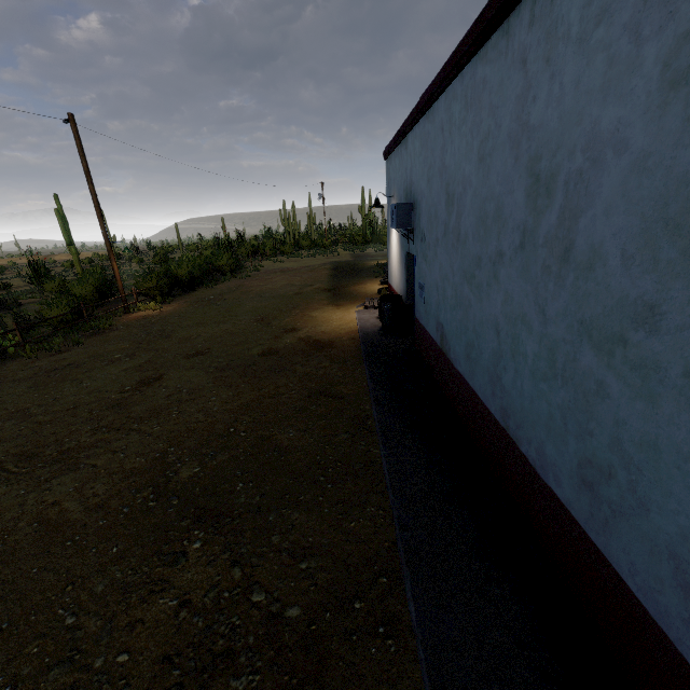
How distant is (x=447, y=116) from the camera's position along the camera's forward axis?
16.7ft

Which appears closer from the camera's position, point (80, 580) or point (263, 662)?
point (263, 662)

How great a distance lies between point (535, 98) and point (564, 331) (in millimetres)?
1980

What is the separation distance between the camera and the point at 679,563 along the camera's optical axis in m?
1.87

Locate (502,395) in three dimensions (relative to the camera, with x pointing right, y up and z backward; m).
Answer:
(1.78, -0.56, -3.88)

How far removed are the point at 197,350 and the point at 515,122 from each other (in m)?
8.58

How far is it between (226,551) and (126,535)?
1.25 meters

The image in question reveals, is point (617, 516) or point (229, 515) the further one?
point (229, 515)

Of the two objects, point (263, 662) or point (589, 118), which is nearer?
point (589, 118)

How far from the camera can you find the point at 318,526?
12.4 ft

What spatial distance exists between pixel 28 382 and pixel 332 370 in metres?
7.52

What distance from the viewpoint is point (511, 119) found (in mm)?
3309

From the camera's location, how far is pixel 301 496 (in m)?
4.21

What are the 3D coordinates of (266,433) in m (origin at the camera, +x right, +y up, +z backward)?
(-1.25, -1.42, -5.50)

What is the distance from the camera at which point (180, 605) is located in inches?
122

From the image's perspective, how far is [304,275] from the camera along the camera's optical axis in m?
20.5

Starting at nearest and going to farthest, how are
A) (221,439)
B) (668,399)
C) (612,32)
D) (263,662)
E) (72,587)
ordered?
(668,399), (612,32), (263,662), (72,587), (221,439)

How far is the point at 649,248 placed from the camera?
6.32 ft

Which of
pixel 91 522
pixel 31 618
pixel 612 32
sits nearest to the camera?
pixel 612 32

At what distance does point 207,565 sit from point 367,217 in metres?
49.9

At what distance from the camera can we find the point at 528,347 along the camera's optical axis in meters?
3.26

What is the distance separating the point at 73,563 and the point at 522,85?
6334mm

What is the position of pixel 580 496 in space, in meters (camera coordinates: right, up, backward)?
(1.81, -1.17, -2.65)
